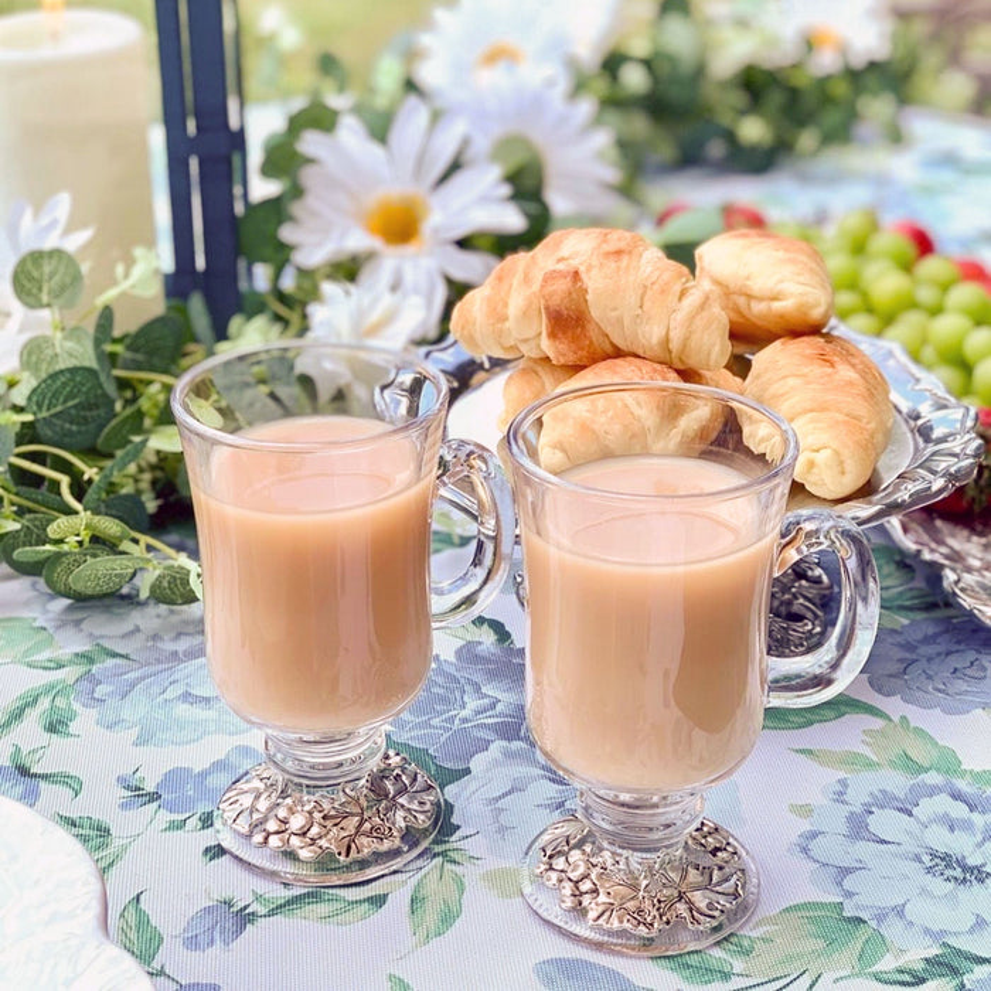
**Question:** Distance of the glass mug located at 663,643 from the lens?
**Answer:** 0.648 meters

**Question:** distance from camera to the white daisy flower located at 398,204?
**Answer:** 1.031 meters

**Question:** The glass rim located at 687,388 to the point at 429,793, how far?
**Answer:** 0.159 meters

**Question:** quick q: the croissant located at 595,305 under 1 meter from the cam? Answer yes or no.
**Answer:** Yes

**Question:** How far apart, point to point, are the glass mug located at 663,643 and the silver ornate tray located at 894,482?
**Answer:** 0.146 meters

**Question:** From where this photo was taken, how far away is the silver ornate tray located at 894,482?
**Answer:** 0.756 meters

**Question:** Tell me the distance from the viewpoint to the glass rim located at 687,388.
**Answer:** 0.683 meters

